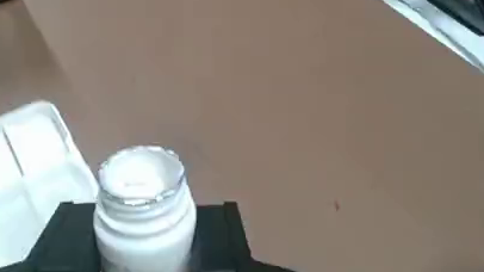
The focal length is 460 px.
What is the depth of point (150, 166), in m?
0.124
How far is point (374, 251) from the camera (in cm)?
30.3
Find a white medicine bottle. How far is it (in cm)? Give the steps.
Location: (143, 248)
Opposite edges: (95, 238), (192, 238)
Span in pixels = 192 − 95 = 97 px
Physical span ≈ 2.5 cm
Depth = focal length × physical span ÷ span in pixels = 460 × 2.5 ÷ 97 = 11.9 cm
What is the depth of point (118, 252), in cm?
11.8
